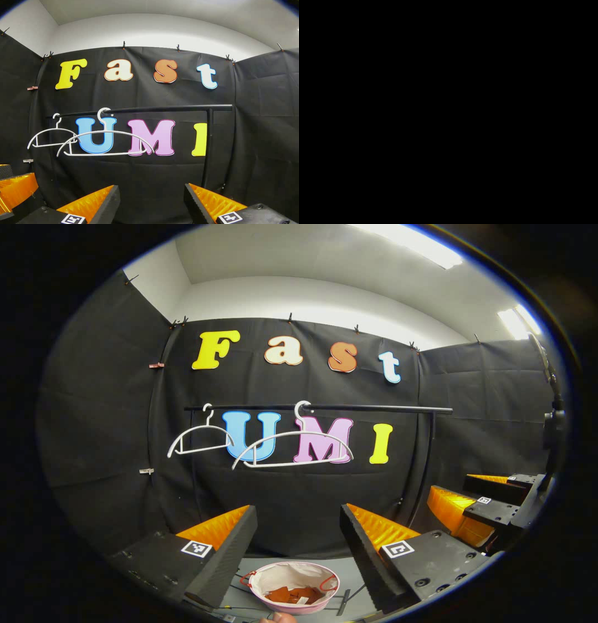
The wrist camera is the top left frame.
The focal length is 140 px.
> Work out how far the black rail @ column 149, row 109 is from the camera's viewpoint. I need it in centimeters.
Approximately 41.1 cm
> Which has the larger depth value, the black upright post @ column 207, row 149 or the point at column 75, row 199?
The point at column 75, row 199
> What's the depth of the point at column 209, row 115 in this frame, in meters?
Approximately 0.310 m
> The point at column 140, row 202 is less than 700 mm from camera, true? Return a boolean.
False
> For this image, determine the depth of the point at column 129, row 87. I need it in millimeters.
Approximately 1082 mm
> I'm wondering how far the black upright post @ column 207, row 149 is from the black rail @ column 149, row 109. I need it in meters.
Approximately 0.211 m
